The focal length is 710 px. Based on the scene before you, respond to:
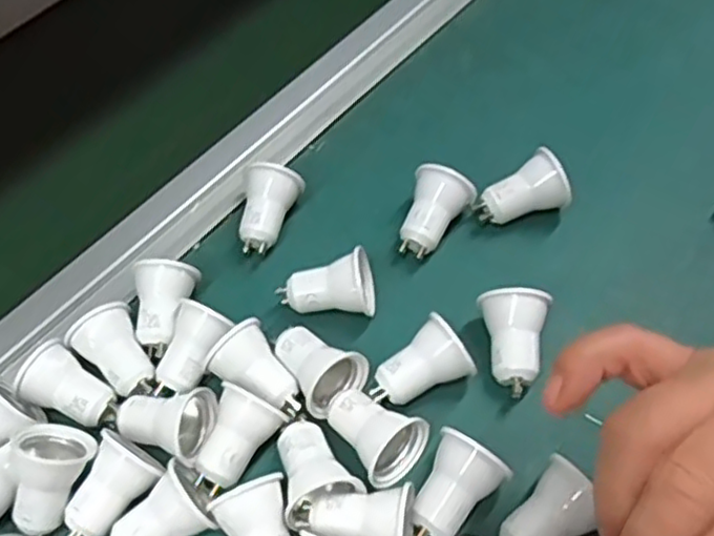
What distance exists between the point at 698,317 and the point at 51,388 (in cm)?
31.3

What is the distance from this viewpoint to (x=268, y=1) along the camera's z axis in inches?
30.92

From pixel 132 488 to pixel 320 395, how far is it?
8.9cm

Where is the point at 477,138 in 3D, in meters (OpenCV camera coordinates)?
(0.072, -0.078, 0.431)

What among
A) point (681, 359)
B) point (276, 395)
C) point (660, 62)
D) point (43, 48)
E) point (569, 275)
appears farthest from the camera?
point (43, 48)

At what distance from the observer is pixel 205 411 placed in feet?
1.04

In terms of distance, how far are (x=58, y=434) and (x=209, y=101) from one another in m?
0.61

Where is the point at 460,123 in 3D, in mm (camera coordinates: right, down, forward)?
(63, -88, 437)

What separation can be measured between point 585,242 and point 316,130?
18.0cm

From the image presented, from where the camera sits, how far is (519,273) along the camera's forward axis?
1.202 feet

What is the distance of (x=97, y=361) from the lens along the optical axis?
32.9 cm

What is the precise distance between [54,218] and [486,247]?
63.1cm

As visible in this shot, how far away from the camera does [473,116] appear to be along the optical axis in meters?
0.44

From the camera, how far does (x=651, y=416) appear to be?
0.21 m

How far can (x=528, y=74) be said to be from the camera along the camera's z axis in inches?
18.00

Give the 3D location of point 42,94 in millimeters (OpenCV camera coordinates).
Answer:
(-343, -189, 763)

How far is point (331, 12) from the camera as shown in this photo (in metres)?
0.81

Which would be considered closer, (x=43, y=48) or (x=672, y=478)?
(x=672, y=478)

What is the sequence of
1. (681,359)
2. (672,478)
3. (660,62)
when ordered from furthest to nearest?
1. (660,62)
2. (681,359)
3. (672,478)

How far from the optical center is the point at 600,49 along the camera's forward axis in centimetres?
46.6

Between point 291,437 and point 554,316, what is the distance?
0.14 metres

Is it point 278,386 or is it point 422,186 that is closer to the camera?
point 278,386

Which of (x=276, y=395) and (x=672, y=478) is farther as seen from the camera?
(x=276, y=395)
